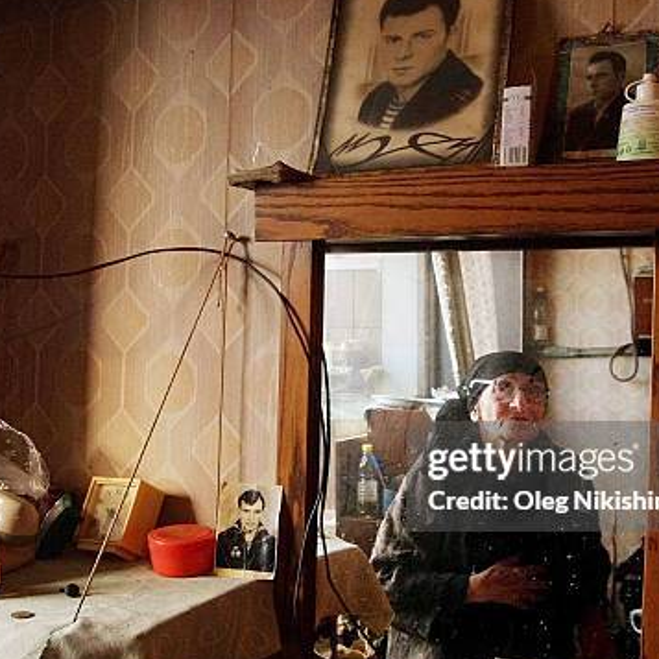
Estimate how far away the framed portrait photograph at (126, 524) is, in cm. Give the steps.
Endpoints: (139, 478), (122, 558)
Real size ≈ 15.3 cm
Size in pixels = sqrt((139 - 122)^2 + (558 - 478)^2) = 82 px
Focal length ≈ 870 px
Depth = focal length * real size / size in pixels = 870 * 15.3 / 82 = 162.3 cm
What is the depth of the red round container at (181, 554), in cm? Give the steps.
Endpoints: (148, 550), (215, 550)
Real size ≈ 11.5 cm
Size in pixels = 215 - 148 = 67 px
Depth = focal length * real size / size in pixels = 870 * 11.5 / 67 = 149.3 cm
